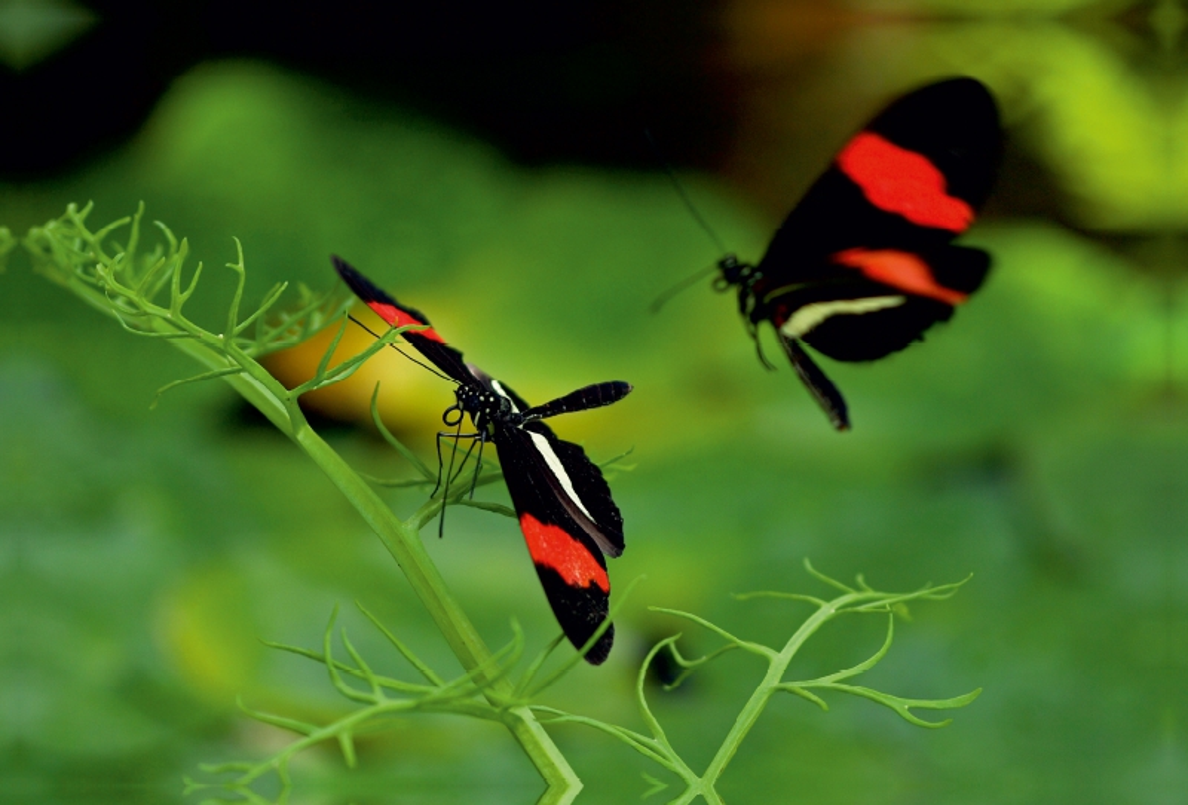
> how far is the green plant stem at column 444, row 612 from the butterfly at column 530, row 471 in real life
0.025 metres
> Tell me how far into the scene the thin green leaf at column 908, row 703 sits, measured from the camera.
0.219 metres
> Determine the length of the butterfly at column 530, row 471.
0.064 metres
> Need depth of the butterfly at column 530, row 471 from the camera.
0.204 metres
